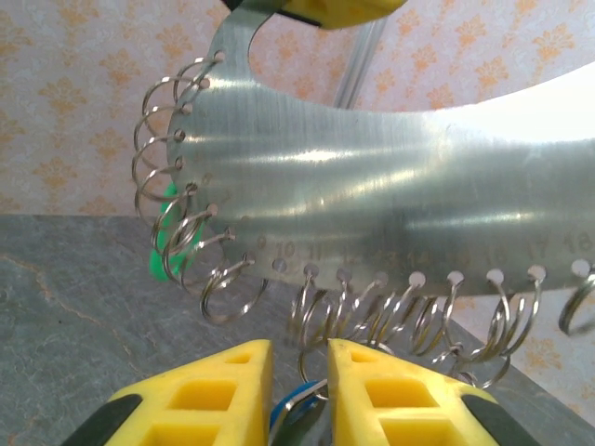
Range to the surface at column 429, row 259 in inches? Answer: Estimated at 3.8 inches.
Camera-to-surface at column 296, row 234 range in inches? Answer: 4.2 inches.
Camera-to-surface at column 403, row 163 range in inches? Answer: The surface at column 403, row 163 sits about 3.9 inches away.
how far between the surface at column 296, row 234 and the surface at column 403, row 163
Report lengths in inches. Answer: It comes to 1.4 inches.
Next: the surface at column 111, row 153 or the surface at column 173, row 363, which is closer to the camera? Answer: The surface at column 173, row 363 is nearer.
